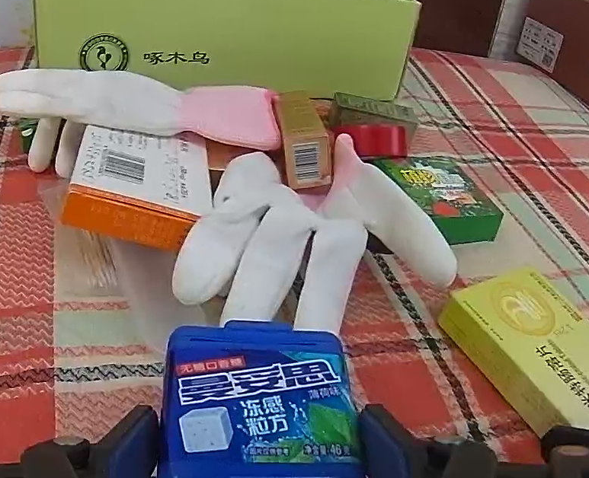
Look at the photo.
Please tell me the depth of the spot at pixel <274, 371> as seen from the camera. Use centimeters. 15.1 cm
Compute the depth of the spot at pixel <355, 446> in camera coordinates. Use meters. 0.136 m
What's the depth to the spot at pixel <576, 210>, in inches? 15.3 in
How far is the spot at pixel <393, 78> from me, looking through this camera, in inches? 17.3 in
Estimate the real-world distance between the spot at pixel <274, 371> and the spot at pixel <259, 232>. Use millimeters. 101 mm
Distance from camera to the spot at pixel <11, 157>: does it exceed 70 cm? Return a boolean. false
